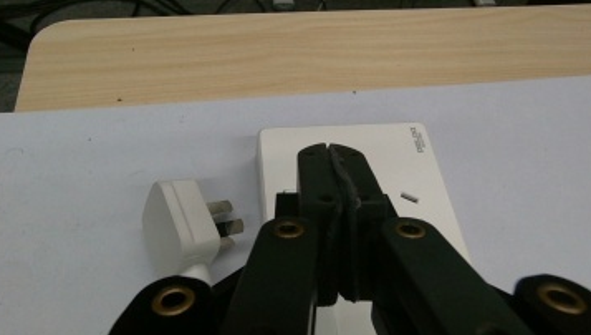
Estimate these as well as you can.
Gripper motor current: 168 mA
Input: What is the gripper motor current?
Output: 168 mA
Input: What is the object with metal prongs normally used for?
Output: It is normally used to connect a device to a wall socket for electricity.
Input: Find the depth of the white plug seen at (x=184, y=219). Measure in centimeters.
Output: 13.5
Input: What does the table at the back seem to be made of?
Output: It seems to be made of light wood or a wood-look laminate.
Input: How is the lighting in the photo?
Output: The lighting is rather dim and soft, with no harsh glare.
